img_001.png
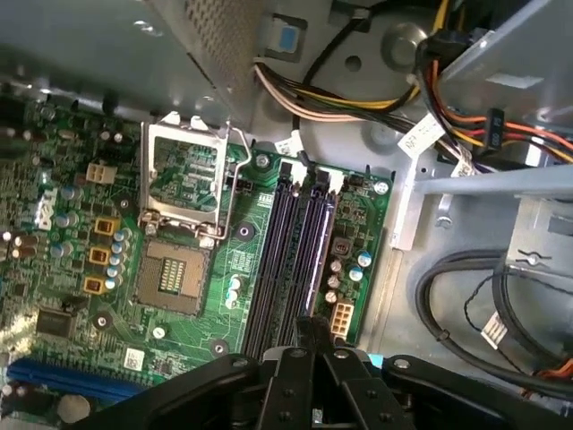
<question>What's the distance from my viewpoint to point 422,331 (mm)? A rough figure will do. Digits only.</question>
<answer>232</answer>
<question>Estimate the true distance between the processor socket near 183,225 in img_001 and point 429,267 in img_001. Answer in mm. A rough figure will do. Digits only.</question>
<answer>157</answer>
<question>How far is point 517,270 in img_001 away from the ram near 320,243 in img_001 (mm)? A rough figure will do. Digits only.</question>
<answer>97</answer>
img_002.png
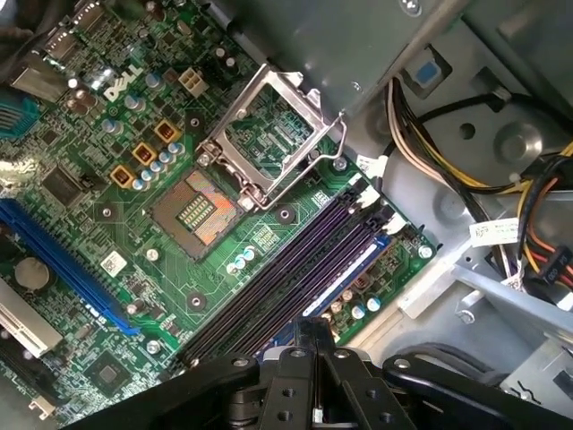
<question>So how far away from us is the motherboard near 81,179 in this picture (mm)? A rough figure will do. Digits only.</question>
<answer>200</answer>
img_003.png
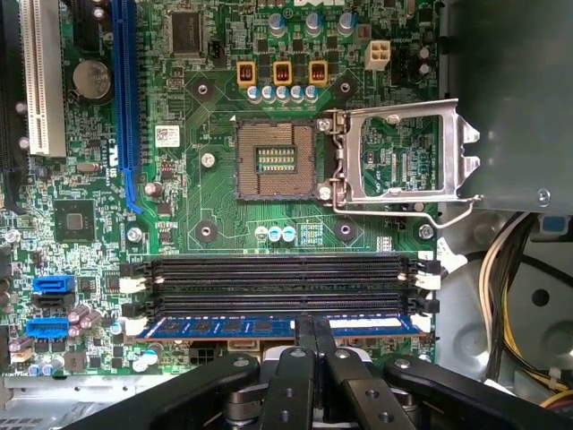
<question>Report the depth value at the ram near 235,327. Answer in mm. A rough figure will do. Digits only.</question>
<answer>170</answer>
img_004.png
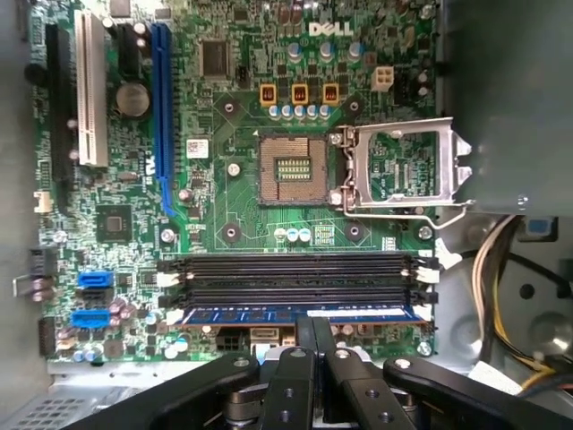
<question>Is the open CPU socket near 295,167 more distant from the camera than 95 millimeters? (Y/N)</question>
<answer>Y</answer>
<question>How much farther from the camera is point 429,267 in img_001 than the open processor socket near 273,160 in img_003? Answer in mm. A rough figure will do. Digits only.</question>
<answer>40</answer>
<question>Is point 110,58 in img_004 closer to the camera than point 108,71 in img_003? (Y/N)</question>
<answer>N</answer>
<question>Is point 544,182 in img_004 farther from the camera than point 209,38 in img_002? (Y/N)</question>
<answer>N</answer>
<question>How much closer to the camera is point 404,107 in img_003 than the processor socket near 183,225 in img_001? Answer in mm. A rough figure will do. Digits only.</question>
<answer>38</answer>
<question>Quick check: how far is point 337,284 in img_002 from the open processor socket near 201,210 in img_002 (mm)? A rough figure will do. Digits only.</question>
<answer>89</answer>
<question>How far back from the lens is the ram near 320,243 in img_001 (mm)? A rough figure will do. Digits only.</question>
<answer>193</answer>
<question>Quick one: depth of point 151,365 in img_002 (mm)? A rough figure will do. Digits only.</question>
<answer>217</answer>
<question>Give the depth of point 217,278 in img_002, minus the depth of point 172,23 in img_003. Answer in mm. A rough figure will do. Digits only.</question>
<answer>29</answer>
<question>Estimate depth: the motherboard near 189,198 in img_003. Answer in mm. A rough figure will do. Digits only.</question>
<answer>191</answer>
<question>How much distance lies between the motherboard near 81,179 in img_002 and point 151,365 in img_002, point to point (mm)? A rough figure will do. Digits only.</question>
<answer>119</answer>
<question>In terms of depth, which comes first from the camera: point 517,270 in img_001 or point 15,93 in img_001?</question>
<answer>point 517,270 in img_001</answer>
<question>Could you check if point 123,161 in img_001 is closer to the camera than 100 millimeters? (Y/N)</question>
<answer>N</answer>
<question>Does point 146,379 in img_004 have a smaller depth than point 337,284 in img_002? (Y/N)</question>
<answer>N</answer>
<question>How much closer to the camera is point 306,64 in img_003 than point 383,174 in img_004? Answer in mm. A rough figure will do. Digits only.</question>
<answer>30</answer>
